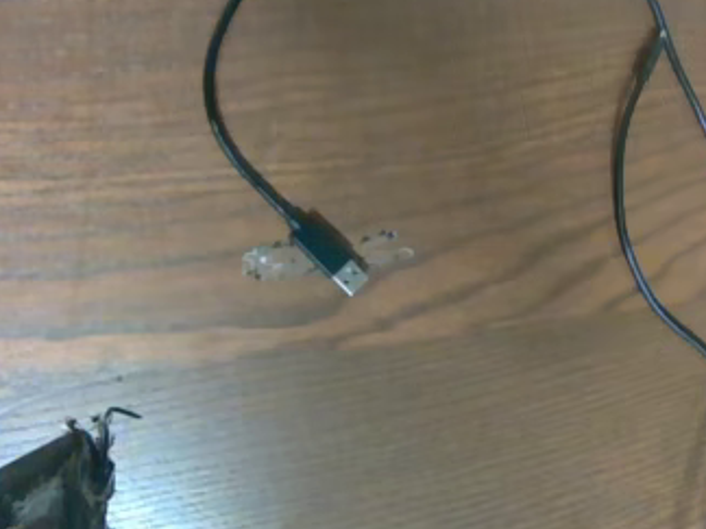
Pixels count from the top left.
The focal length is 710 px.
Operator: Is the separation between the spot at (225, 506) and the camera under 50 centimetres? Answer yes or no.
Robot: Yes.
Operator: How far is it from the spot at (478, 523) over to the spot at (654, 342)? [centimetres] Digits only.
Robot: 14.0
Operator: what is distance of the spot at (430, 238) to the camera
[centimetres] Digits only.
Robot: 35.4
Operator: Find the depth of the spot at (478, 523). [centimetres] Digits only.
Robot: 36.3
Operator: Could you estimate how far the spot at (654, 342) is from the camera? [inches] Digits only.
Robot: 15.1
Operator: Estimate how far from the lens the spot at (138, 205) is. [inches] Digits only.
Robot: 12.8
